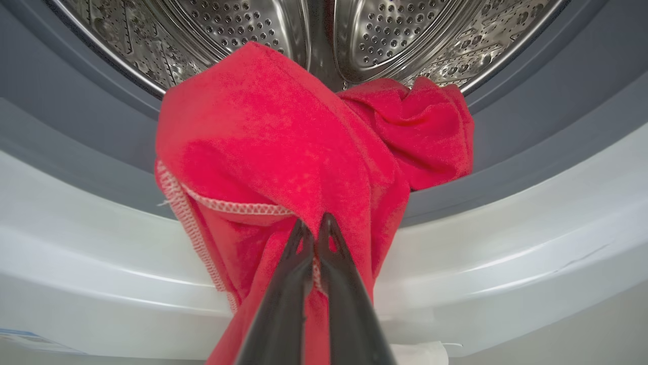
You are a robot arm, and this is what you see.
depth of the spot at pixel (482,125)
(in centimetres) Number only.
13.4

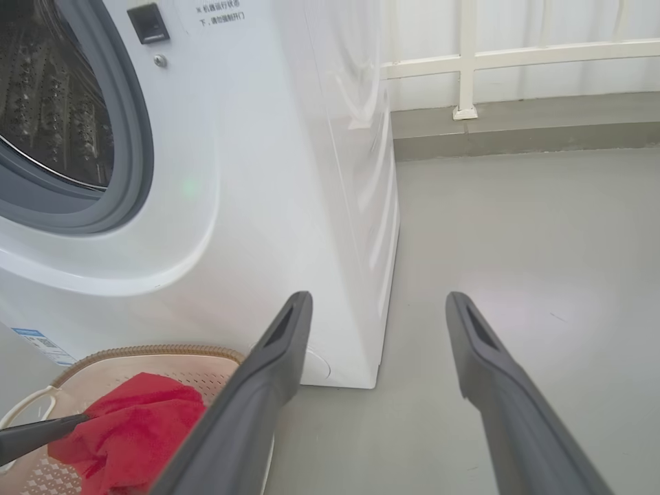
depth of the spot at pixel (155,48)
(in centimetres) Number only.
23.7

